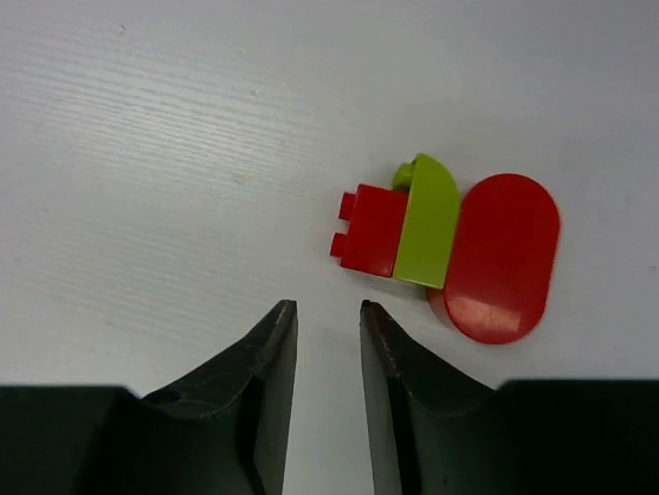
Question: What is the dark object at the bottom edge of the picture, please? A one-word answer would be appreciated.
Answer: Gripper

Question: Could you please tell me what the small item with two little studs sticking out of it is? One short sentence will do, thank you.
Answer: It is a toy building brick.

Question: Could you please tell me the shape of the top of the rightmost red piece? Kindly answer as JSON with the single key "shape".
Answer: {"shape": "rounded oblong"}

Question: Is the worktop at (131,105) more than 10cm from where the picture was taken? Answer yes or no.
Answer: Yes

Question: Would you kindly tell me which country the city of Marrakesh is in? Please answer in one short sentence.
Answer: Marrakesh is in Morocco.

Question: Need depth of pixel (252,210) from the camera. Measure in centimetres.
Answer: Approximately 20.0cm

